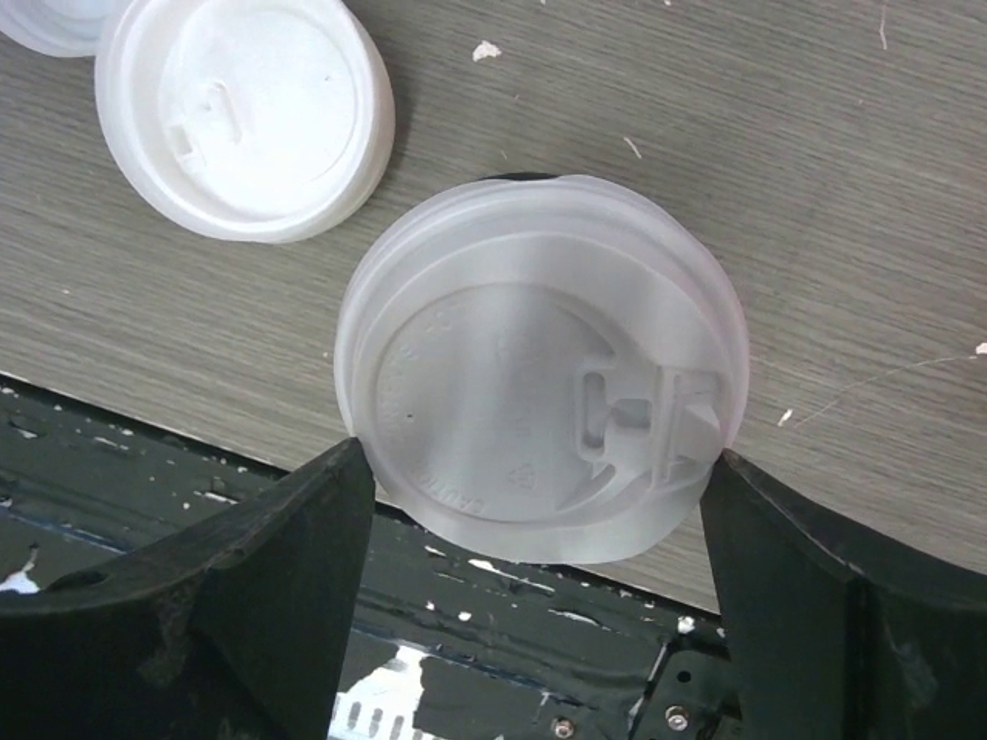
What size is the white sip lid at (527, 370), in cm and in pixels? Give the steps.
Actual span: about 8.3 cm
Edge pixels: (335, 370), (748, 370)
Span in the image = 748 - 335 = 413 px
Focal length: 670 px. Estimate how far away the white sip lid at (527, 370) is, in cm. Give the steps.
Distance = focal length * actual span / span in the image = 670 * 8.3 / 413 = 13.5 cm
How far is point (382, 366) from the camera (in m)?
0.131
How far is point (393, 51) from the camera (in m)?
0.249
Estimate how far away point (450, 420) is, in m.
0.136
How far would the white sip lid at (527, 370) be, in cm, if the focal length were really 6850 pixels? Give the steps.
Distance = focal length * actual span / span in the image = 6850 * 8.3 / 413 = 137.7 cm
